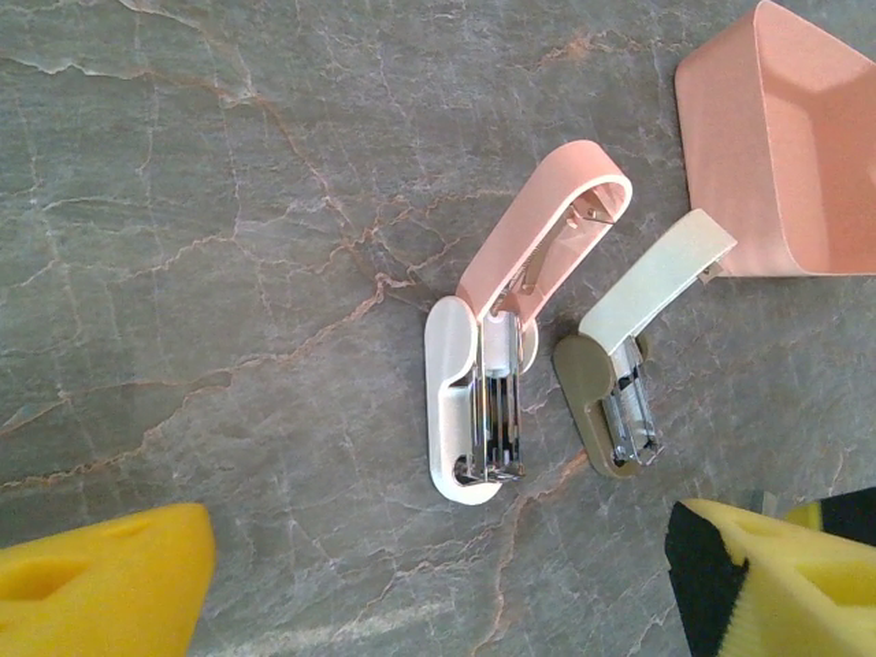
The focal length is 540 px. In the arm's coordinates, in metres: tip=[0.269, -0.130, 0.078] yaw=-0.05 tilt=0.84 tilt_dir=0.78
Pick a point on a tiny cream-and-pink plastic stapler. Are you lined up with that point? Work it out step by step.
Tiny cream-and-pink plastic stapler: pixel (482, 331)
Where the gripper would land, going straight down: (294, 483)
Offset right in the image ≈ 0.048 m
Offset up in the image ≈ 0.042 m
Image right, in the arm's axes = (cos(yaw), sin(yaw)) = (cos(-0.05), sin(-0.05)) = (0.999, -0.050)
Image up, in the arm's axes = (-sin(yaw), cos(yaw)) = (0.050, 0.999)
Move = offset right * image right + offset up * image up = 0.048 * (0.999, -0.050) + 0.042 * (0.050, 0.999) = (0.050, 0.040) m
Goal = tip + move = (0.269, -0.130) + (0.050, 0.040) = (0.319, -0.090) m
Distance to move = sqrt(0.050^2 + 0.040^2) = 0.064 m
Lined up (within 0.02 m)? 0.064 >= 0.02, so no
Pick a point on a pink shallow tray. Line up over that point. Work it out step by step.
Pink shallow tray: pixel (776, 99)
Where the gripper would land, going straight down: (294, 483)
Offset right in the image ≈ 0.303 m
Offset up in the image ≈ 0.206 m
Image right, in the arm's axes = (cos(yaw), sin(yaw)) = (cos(-0.05), sin(-0.05)) = (0.999, -0.050)
Image up, in the arm's axes = (-sin(yaw), cos(yaw)) = (0.050, 0.999)
Move = offset right * image right + offset up * image up = 0.303 * (0.999, -0.050) + 0.206 * (0.050, 0.999) = (0.313, 0.191) m
Goal = tip + move = (0.269, -0.130) + (0.313, 0.191) = (0.582, 0.061) m
Distance to move = sqrt(0.313^2 + 0.191^2) = 0.367 m
Already lined up (within 0.02 m)? 0.367 >= 0.02, so no
